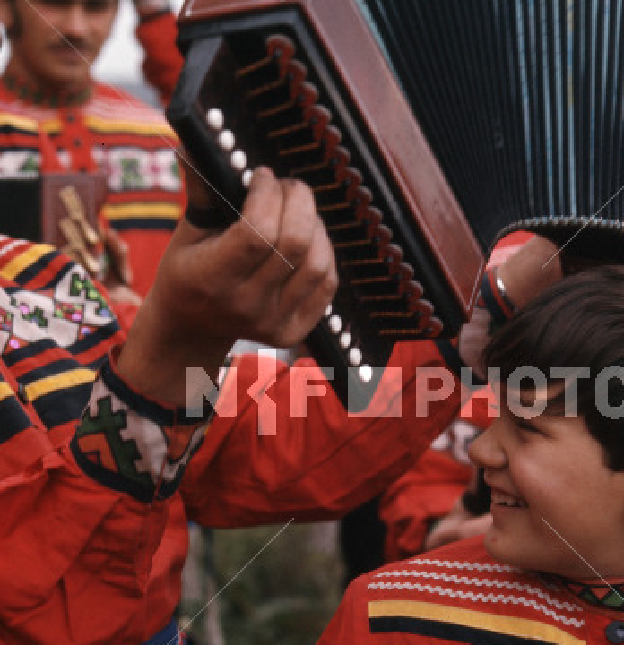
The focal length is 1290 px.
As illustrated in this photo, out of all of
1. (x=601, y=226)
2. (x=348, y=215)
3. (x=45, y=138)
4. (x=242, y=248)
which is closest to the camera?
(x=242, y=248)

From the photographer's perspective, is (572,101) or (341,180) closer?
(341,180)

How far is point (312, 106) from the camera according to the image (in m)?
1.38

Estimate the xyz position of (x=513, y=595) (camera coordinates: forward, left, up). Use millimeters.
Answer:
(1713, -272, -370)

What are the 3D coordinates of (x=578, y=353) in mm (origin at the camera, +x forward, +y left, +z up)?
(1672, -349, -40)

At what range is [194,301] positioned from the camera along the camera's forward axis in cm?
125

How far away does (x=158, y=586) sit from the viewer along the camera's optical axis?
1714 mm

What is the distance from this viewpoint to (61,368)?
1.79m

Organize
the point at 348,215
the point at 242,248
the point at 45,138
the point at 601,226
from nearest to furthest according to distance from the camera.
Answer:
the point at 242,248 → the point at 348,215 → the point at 601,226 → the point at 45,138

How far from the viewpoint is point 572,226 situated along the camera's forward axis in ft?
5.80

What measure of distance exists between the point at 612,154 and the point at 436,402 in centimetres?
43

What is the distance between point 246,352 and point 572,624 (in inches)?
30.1

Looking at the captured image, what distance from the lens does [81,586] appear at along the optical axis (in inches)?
52.3

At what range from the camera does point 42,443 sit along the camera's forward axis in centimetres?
164

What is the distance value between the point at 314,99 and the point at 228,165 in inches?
6.1

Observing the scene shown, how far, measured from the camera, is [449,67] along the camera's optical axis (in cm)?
159

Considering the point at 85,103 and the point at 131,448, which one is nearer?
the point at 131,448

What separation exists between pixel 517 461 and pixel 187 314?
2.02 feet

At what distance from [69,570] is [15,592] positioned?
56 mm

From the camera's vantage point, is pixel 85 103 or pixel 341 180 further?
pixel 85 103

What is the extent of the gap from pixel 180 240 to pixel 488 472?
0.65 m

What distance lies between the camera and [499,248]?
87.8 inches

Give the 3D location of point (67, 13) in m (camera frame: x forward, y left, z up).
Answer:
(3.98, 0.72, 0.91)
